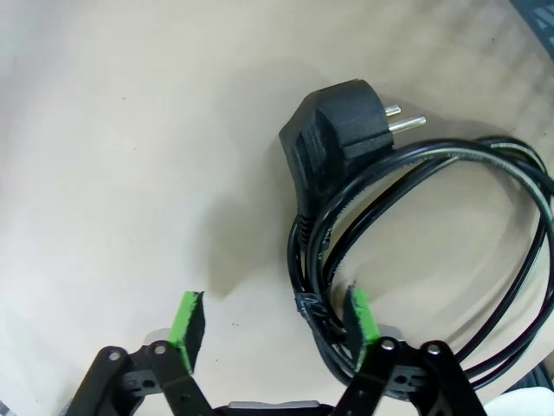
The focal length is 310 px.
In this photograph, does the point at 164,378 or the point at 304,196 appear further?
the point at 304,196

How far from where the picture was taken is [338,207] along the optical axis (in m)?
0.11

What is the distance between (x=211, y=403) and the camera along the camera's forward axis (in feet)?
0.69

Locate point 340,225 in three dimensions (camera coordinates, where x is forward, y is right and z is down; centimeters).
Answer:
(14.5, 3.0, 0.6)

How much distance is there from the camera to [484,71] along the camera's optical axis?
11.2 cm

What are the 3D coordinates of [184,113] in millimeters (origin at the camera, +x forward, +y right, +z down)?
(135, -42, -46)

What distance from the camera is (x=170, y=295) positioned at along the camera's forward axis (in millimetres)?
172

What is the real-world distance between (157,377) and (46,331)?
0.706 feet

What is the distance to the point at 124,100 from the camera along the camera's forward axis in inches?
5.31

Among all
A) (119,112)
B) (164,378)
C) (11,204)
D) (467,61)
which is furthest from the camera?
(11,204)

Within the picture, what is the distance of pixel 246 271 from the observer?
161 millimetres

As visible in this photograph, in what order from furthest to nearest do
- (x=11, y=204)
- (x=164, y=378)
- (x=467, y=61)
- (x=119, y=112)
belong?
1. (x=11, y=204)
2. (x=119, y=112)
3. (x=467, y=61)
4. (x=164, y=378)

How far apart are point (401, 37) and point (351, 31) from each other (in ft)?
0.07

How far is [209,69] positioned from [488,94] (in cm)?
13.0

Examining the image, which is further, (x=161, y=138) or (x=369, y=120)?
(x=161, y=138)

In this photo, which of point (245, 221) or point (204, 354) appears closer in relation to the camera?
point (245, 221)

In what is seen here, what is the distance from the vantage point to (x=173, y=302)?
0.17 metres

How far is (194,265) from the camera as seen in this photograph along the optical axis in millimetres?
163

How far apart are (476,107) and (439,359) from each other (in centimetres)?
11.0

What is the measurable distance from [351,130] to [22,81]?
193 millimetres

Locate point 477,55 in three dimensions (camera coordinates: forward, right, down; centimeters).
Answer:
(11.0, 9.3, -7.3)

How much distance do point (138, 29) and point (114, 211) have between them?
9.6 centimetres

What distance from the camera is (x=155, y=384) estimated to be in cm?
9.0
